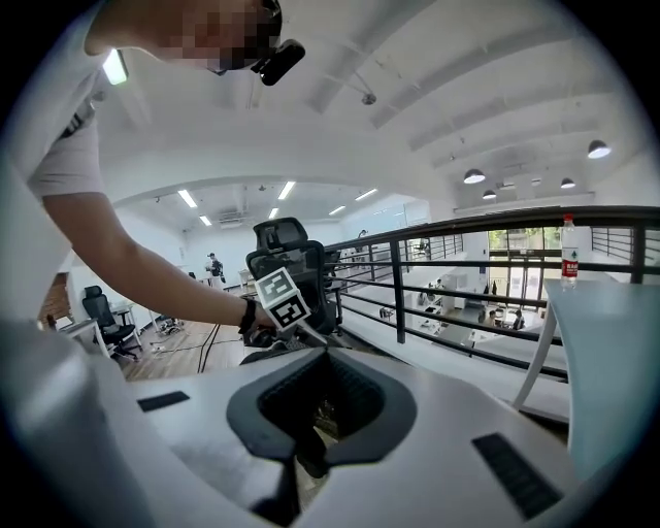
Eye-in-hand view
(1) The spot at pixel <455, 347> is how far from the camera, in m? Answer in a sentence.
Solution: The distance from the camera to the spot at pixel <455, 347> is 0.793 metres.
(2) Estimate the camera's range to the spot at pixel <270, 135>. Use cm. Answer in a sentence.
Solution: Seen from the camera, the spot at pixel <270, 135> lies at a depth of 186.3 centimetres.
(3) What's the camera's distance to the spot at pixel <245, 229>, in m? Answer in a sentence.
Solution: From where the picture was taken, the spot at pixel <245, 229> is about 5.850 metres away.
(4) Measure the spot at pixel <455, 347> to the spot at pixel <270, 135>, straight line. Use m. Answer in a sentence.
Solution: The vector from the spot at pixel <455, 347> to the spot at pixel <270, 135> has a length of 3.267 metres.
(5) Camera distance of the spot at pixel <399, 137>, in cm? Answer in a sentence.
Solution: From the lens, the spot at pixel <399, 137> is about 313.0 centimetres away.
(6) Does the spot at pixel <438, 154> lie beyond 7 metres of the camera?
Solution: no
